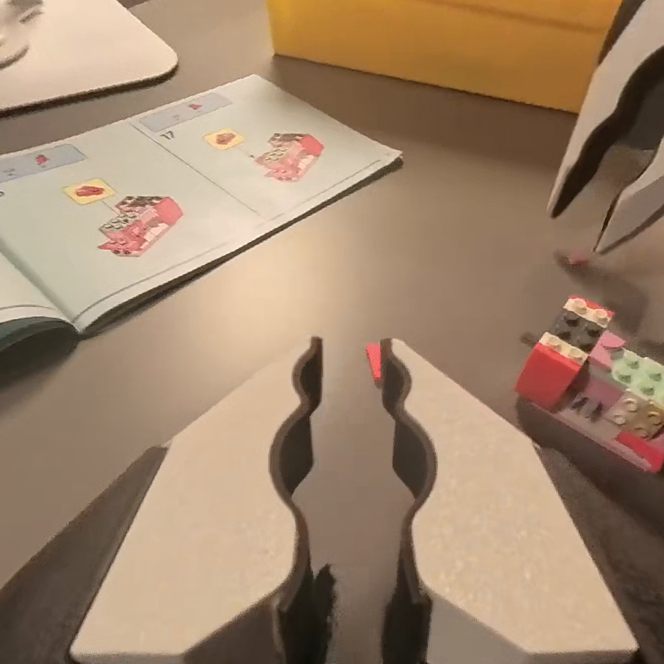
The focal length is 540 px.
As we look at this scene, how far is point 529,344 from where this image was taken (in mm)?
231

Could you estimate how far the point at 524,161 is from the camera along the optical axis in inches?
13.02

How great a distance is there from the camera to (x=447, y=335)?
23.2cm

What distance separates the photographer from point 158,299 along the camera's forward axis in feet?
0.779

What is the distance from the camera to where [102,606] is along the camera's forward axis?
66 mm

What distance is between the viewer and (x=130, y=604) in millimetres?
66

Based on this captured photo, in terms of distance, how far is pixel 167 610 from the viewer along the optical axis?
2.57 inches

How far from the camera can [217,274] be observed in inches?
9.82

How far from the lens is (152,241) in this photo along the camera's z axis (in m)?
0.258

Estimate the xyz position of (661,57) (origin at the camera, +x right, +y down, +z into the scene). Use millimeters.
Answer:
(138, -111, 237)
